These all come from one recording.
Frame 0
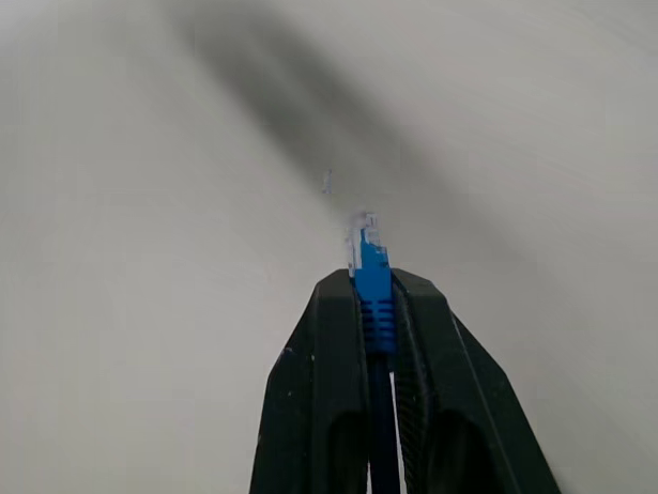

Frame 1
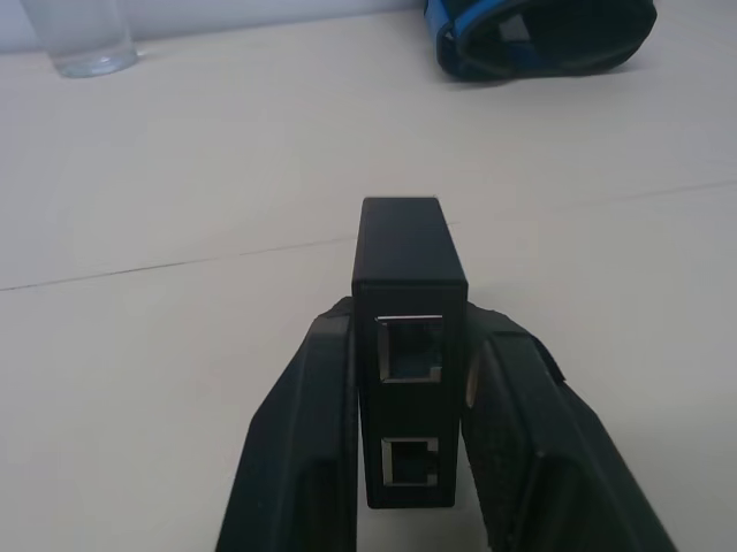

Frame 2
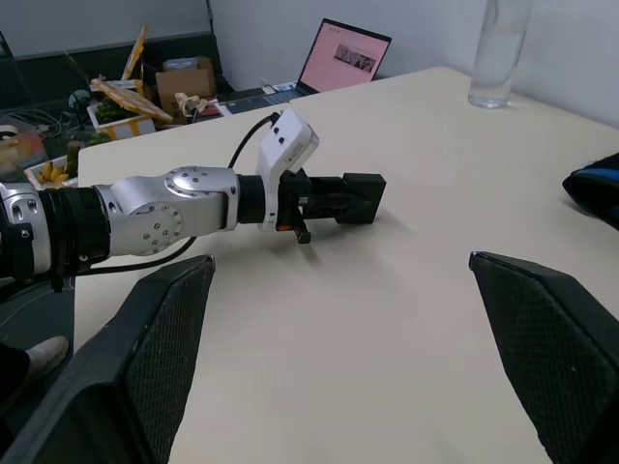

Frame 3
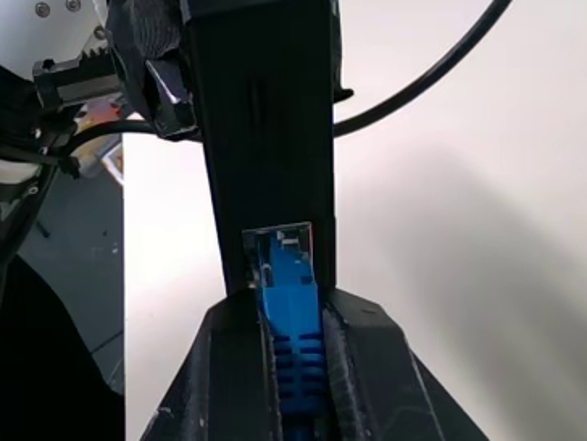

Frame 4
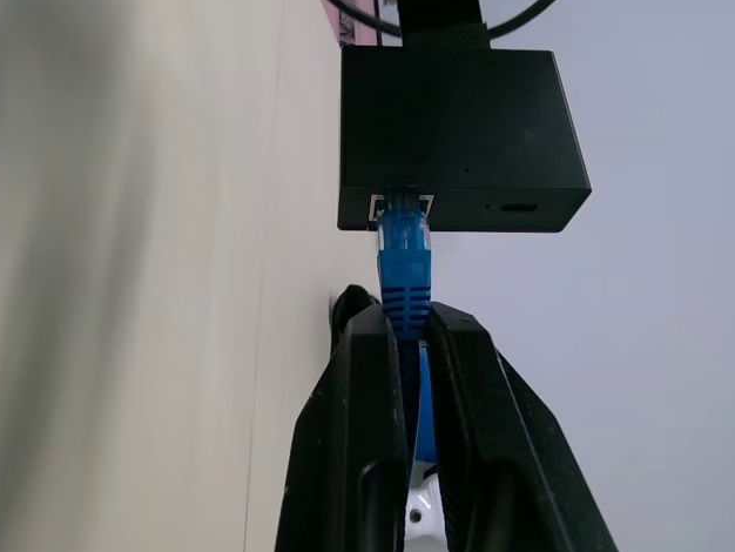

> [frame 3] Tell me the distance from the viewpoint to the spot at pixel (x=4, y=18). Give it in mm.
Looks like 225 mm.
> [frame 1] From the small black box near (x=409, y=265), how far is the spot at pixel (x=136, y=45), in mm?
About 486 mm apart.
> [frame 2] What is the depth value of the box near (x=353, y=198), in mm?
397 mm, roughly.
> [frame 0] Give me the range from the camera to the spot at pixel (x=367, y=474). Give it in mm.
I'd estimate 64 mm.
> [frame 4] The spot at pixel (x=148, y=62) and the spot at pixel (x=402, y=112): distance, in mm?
That's roughly 208 mm.
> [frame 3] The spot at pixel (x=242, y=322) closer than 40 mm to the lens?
No.
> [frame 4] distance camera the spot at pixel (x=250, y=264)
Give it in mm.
The camera is 335 mm from the spot at pixel (x=250, y=264).
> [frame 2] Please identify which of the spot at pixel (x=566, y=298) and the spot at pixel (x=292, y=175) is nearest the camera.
The spot at pixel (x=566, y=298) is closer.
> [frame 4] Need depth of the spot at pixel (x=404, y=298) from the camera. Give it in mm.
The camera is 96 mm from the spot at pixel (x=404, y=298).
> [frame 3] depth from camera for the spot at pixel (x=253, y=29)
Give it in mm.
Its depth is about 79 mm.
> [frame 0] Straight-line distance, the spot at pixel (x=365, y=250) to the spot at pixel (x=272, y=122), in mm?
138 mm
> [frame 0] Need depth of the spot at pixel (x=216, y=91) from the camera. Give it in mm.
It's roughly 227 mm from the lens.
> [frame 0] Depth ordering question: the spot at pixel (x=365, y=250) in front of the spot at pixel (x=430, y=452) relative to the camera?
No.
